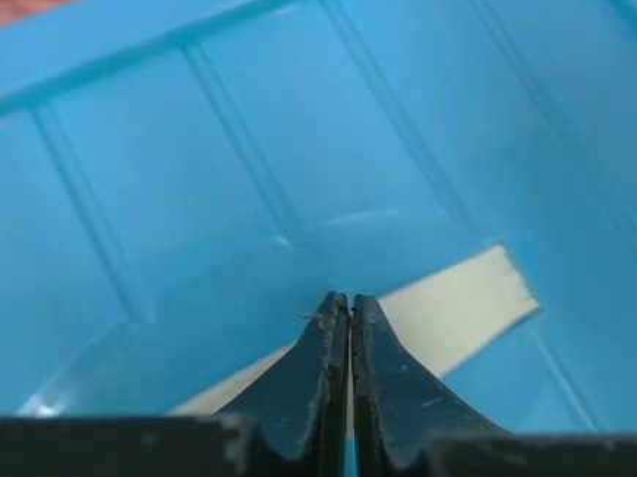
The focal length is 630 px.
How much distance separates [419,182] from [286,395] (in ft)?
0.29

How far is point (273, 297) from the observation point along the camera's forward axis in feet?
0.50

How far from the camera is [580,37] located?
180mm

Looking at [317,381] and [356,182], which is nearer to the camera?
[317,381]

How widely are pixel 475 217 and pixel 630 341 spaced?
0.05m

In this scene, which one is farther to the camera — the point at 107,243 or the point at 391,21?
the point at 391,21

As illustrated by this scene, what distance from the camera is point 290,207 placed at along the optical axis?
0.521ft

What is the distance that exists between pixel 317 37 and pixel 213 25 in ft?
0.09

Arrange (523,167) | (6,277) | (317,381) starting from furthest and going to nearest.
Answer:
(523,167) → (6,277) → (317,381)

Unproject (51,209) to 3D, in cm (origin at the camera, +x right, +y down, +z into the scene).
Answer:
(-6.3, -0.7, 15.3)

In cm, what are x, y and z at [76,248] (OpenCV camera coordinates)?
(-5.6, 0.2, 15.1)

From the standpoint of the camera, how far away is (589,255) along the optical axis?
16.2 cm

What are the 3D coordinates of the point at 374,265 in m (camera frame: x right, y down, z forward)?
(0.014, 0.007, 0.157)

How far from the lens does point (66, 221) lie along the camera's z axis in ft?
0.50

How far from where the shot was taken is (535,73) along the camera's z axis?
6.92 inches

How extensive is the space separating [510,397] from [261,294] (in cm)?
6.5

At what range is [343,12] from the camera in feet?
0.57

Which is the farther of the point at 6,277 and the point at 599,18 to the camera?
the point at 599,18

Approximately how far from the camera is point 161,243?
154mm

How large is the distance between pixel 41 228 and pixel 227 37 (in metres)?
0.07

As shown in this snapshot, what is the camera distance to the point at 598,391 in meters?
0.15

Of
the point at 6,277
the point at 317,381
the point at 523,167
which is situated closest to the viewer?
the point at 317,381
